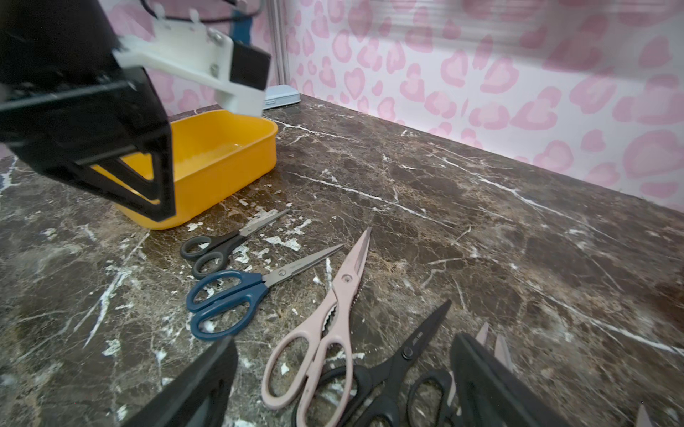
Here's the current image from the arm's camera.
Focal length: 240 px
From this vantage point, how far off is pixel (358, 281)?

roughly 250 mm

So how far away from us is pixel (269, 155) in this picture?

roughly 386 mm

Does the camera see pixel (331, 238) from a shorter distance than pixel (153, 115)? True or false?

false

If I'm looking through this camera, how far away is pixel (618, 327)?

roughly 230 mm

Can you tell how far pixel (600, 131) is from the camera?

roughly 413 mm

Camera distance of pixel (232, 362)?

roughly 94 mm

